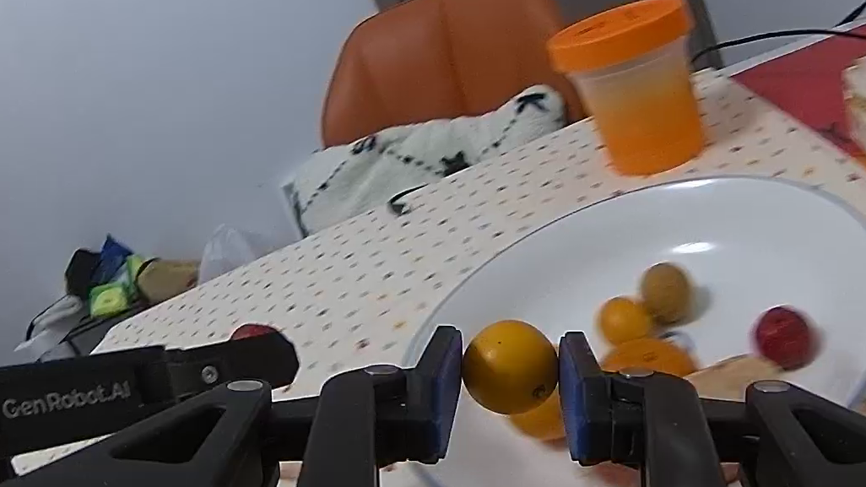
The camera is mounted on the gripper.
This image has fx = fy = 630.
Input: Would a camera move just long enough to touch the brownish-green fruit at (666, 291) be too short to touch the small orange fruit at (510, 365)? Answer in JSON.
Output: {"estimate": "no"}
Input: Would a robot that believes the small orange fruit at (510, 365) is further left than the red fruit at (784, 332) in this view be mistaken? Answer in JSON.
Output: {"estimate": "no"}
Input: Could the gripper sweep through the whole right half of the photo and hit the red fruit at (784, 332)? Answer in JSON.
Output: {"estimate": "yes"}
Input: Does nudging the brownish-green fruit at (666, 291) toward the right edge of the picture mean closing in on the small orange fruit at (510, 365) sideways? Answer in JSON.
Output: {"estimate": "no"}
